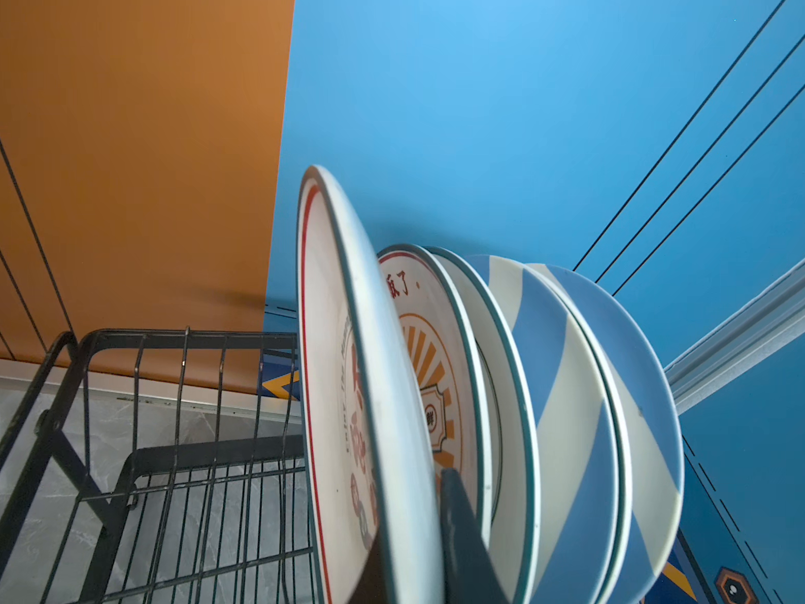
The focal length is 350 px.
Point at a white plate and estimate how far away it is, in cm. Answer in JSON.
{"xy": [437, 333], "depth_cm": 15.7}
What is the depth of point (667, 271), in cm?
40.9
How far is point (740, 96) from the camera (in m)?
0.290
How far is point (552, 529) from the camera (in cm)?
15.0
